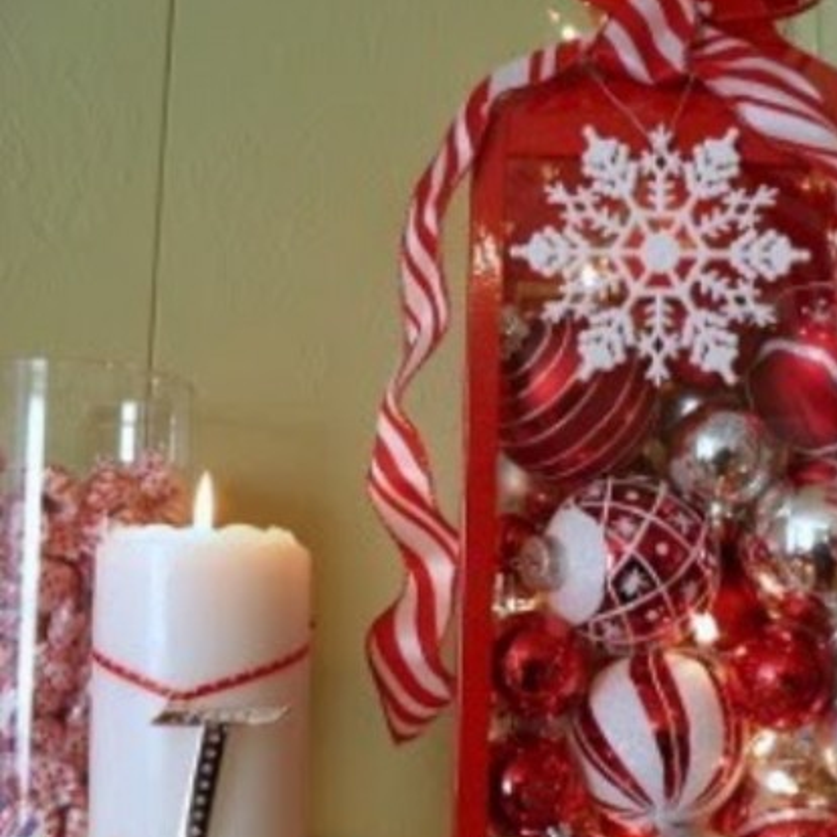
Input: What distance is the red lantern from the camera at, in inches? Answer in a sentence.
Output: Measured from the camera, the red lantern is 26.6 in away.
Input: How wide should I open the fingers to get around the white ornament at (660, 253), in inches? Answer in a sentence.
Output: In reality, the white ornament at (660, 253) is 3.9 in wide.
Input: the depth at the white ornament at (660, 253), in inches? Answer in a sentence.
Output: In this image, the depth of the white ornament at (660, 253) is roughly 26.4 in.
